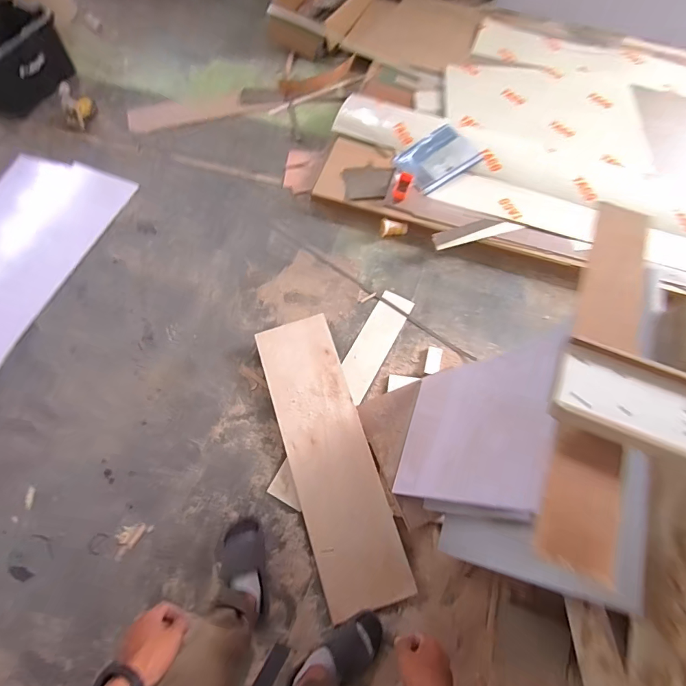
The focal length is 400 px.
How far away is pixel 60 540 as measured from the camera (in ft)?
3.745

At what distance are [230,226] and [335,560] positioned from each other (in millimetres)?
1289

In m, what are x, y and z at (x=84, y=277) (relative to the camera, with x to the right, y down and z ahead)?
(-0.963, -0.243, 1.492)

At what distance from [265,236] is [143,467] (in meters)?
0.943

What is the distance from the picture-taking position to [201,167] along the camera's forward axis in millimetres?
1772

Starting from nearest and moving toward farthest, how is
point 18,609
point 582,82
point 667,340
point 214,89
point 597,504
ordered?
point 597,504 < point 667,340 < point 18,609 < point 582,82 < point 214,89

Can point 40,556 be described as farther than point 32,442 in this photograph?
No

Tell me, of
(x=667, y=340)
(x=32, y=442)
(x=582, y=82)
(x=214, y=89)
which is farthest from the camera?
(x=214, y=89)

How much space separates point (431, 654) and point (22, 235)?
2006mm

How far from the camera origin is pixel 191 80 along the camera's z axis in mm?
2019

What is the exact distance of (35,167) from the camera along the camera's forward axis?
164.3 centimetres

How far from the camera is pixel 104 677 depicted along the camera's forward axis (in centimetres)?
47.9

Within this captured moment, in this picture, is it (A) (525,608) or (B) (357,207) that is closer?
(A) (525,608)

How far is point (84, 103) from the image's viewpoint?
1.890 metres

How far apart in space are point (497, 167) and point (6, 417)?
1956mm

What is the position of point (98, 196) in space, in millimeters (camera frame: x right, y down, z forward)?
(-1066, -638, 1750)

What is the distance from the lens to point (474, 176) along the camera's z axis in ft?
5.359

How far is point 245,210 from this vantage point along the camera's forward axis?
1.669 meters

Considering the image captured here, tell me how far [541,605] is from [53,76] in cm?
290.9

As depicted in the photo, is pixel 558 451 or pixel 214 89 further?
pixel 214 89

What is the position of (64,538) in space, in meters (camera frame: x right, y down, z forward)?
(-0.795, 0.558, 1.144)

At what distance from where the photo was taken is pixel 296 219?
1642mm

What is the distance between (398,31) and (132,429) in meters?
2.208
